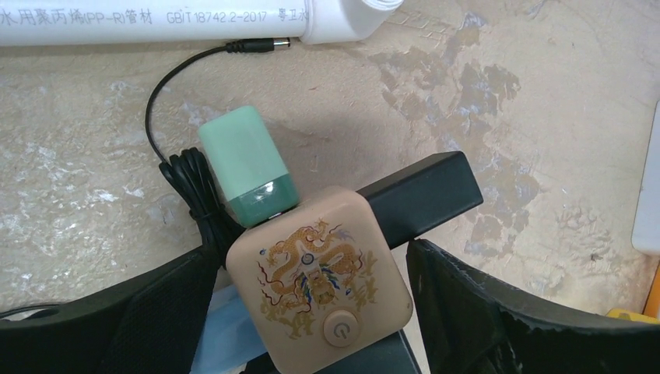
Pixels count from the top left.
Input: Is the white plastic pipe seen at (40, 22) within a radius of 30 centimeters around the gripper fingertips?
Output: Yes
